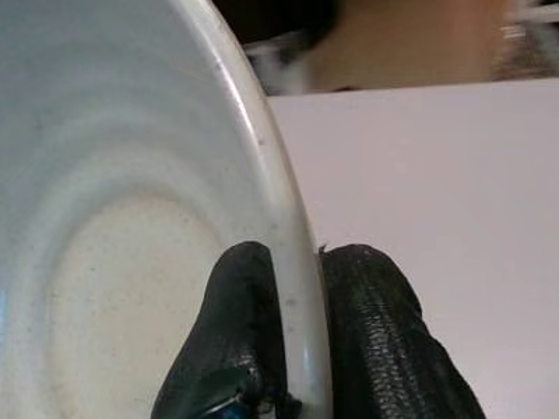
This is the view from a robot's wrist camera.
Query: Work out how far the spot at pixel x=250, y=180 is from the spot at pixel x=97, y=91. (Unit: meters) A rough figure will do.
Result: Roughly 0.07 m
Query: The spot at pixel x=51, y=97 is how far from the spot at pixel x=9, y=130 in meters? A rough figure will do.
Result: Roughly 0.02 m
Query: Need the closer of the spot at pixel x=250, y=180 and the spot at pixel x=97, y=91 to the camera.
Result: The spot at pixel x=250, y=180
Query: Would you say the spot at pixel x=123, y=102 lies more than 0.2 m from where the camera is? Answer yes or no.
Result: No
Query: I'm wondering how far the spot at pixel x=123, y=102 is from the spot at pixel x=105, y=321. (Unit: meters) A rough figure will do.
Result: Roughly 0.05 m
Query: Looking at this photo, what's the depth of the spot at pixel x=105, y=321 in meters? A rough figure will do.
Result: Roughly 0.14 m
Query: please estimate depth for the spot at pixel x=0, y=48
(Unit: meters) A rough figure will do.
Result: Roughly 0.13 m
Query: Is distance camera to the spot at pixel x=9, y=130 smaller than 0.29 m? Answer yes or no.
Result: Yes
